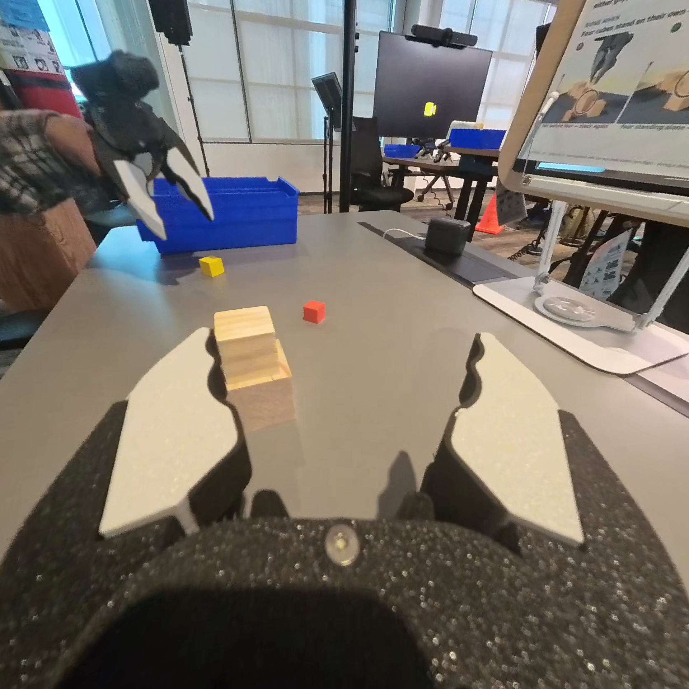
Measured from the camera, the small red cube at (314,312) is 14 in away.
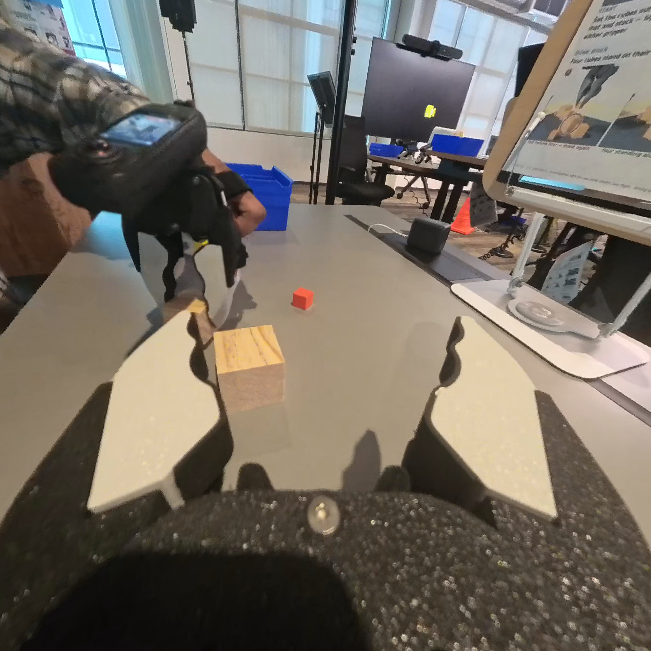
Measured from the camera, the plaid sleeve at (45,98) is 10 in away.
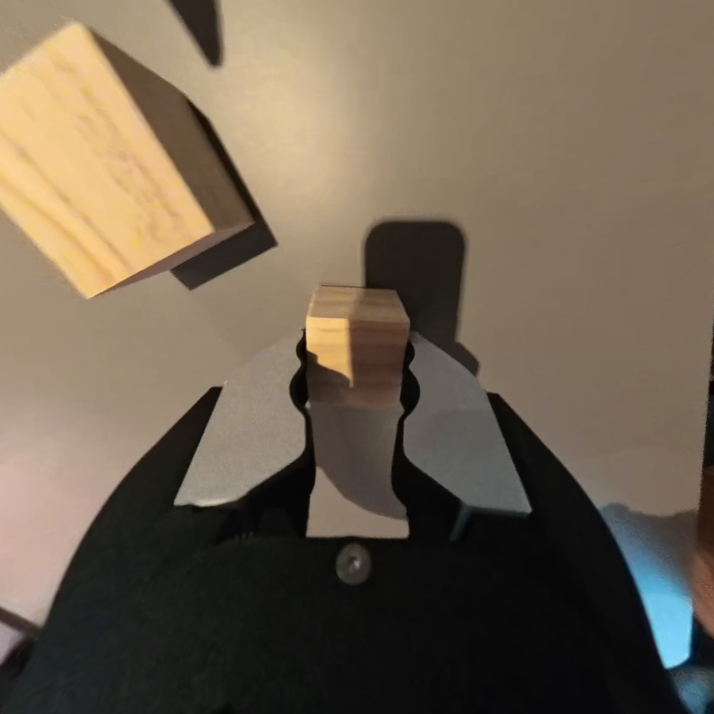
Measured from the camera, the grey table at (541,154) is 5 in away.
